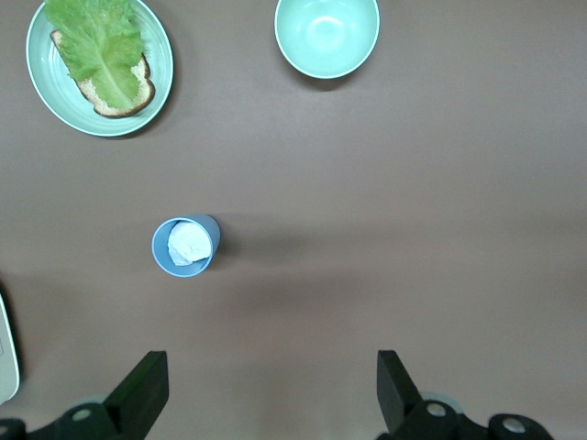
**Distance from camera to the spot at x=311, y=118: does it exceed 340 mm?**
Yes

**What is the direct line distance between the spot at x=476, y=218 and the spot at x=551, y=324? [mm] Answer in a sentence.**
The distance separating the spot at x=476, y=218 and the spot at x=551, y=324 is roughly 232 mm.

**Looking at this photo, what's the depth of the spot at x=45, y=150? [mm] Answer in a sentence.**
Seen from the camera, the spot at x=45, y=150 lies at a depth of 525 mm.

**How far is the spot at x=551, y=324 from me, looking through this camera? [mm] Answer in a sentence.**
The spot at x=551, y=324 is at a depth of 589 mm.

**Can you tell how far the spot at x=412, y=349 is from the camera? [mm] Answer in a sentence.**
The image puts the spot at x=412, y=349 at a depth of 594 mm.

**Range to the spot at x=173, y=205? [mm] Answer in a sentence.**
Along the camera's viewing axis, the spot at x=173, y=205 is 544 mm out.

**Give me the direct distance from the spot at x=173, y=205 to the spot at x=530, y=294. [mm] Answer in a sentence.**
Going straight from the spot at x=173, y=205 to the spot at x=530, y=294 covers 591 mm.

